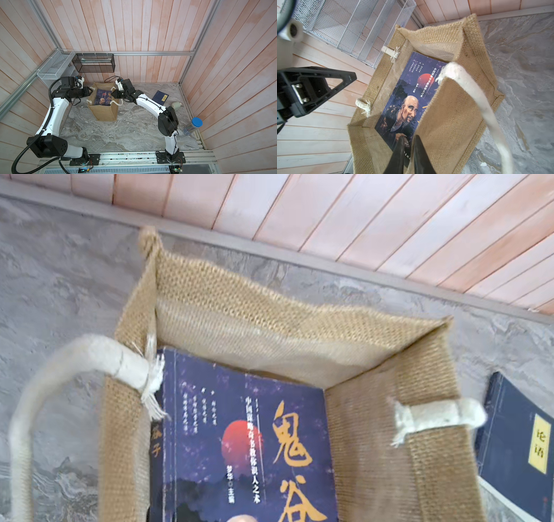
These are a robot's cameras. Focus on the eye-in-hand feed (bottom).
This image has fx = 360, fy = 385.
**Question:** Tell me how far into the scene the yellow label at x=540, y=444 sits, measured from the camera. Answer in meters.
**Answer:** 0.63 m

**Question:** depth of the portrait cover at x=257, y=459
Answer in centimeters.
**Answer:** 24 cm

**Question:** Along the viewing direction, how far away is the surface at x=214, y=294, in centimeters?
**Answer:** 20 cm

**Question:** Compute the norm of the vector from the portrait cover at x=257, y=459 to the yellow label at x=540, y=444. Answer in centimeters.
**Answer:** 57 cm

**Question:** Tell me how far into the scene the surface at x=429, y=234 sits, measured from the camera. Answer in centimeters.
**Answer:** 59 cm

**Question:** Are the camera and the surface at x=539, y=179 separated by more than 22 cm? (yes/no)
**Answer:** Yes

